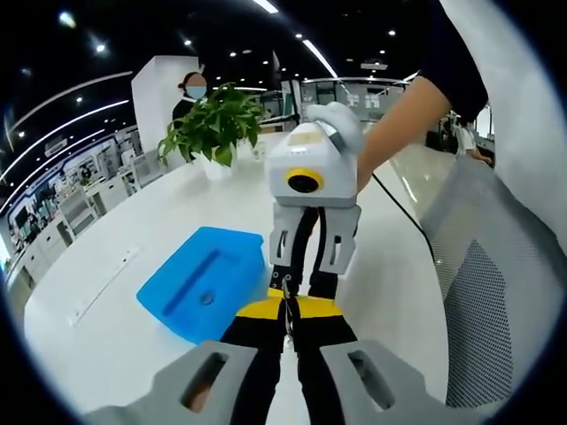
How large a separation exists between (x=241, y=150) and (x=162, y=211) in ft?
2.38

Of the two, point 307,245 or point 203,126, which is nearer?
point 307,245

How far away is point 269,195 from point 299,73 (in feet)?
19.35

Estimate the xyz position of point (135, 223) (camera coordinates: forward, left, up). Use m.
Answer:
(0.453, 0.488, -0.034)

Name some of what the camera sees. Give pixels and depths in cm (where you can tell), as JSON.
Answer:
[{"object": "tweezers", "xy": [288, 309]}, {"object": "potted plant", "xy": [222, 124], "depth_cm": 49.6}, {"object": "mesh chair", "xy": [495, 309]}]

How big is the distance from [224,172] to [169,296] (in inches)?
20.01

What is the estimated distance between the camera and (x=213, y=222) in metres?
0.40

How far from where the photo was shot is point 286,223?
17.8cm

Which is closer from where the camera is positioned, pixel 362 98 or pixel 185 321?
pixel 185 321

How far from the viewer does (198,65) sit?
8.291 ft

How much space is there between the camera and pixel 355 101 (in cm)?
472.1

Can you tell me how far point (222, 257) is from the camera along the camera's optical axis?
295mm

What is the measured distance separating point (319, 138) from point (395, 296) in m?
0.21

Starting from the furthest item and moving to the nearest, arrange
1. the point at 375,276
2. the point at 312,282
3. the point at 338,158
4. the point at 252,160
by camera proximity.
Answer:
the point at 252,160 > the point at 375,276 > the point at 312,282 > the point at 338,158

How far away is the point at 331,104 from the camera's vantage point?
5.09 inches

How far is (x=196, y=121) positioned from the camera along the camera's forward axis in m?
0.49

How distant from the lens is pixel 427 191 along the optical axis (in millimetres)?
2067

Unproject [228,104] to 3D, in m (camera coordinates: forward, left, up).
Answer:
(0.522, 0.196, 0.360)
